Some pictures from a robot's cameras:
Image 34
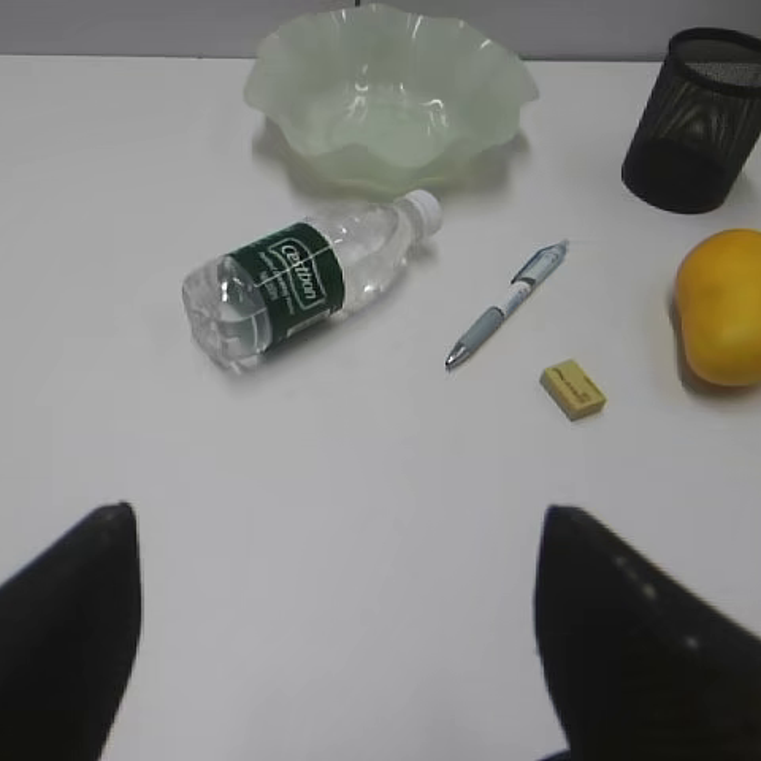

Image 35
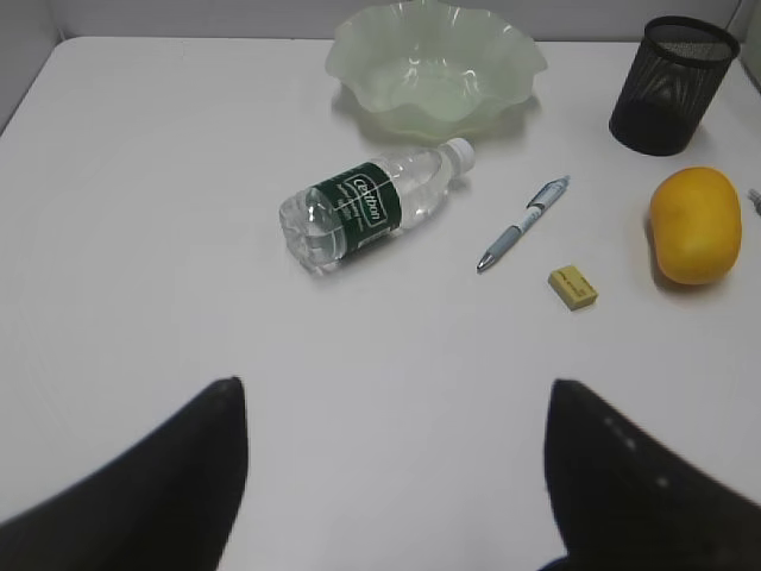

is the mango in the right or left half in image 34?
right

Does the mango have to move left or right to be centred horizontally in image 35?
left

